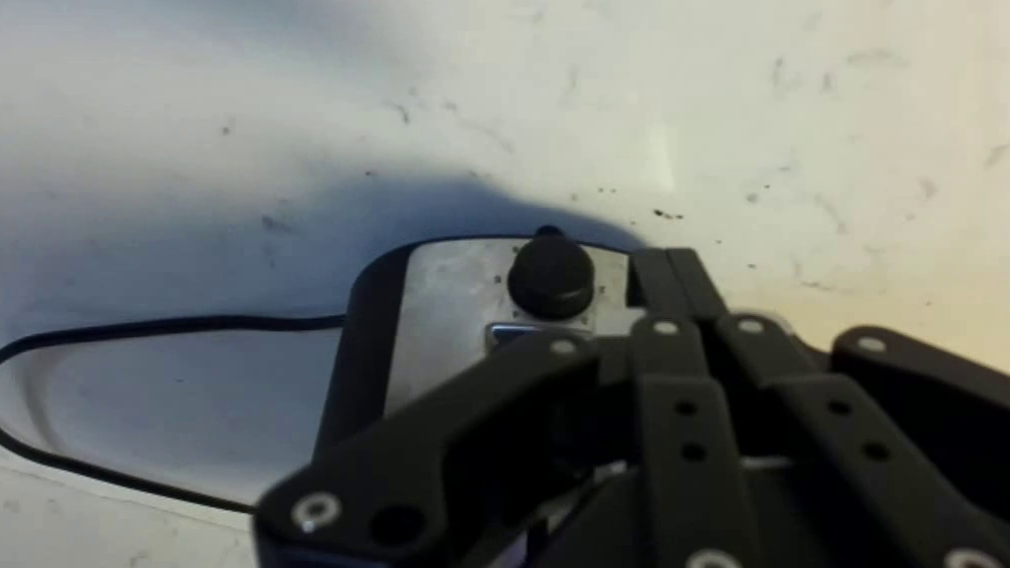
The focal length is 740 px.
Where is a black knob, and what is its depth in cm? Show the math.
Location: (553, 270)
Edge pixels: (507, 276), (593, 276)
Size in the image = 593 - 507 = 86 px
Physical size: about 2.8 cm
Depth = focal length * physical size / size in the image = 740 * 2.8 / 86 = 24.1 cm
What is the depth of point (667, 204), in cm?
27.5
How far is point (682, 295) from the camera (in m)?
0.147
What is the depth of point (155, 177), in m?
0.274
